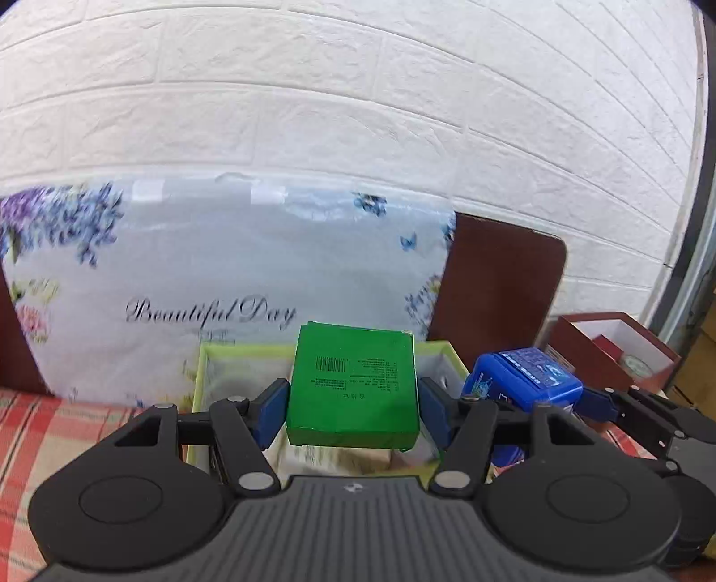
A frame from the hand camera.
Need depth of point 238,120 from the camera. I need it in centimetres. 24.1 cm
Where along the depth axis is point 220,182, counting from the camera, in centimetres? 25.2 cm
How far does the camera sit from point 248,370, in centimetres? 33.1 cm
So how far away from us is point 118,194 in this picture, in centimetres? 22.0 cm
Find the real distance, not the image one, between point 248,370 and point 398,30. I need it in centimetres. 36.9 cm
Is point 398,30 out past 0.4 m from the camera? no
